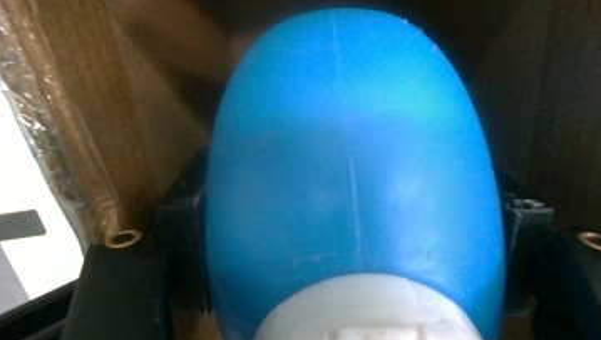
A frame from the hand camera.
Work out how far pixel (394,248) is from the camera's viewpoint. (in mm) -> 64 millimetres
Depth of pixel (41,292) from the viewer? (in mm) -> 293 millimetres
For this image, determine the depth of pixel (568,86). (in mm) -> 80 millimetres
Which one is closer up, pixel (59,248) or pixel (91,233)? -> pixel (91,233)
What depth would a depth sensor at the camera report for pixel (581,77)? (in mm) -> 75 millimetres
How far is it from pixel (41,292) over to pixel (394,248)? (in mm) -> 333 millimetres
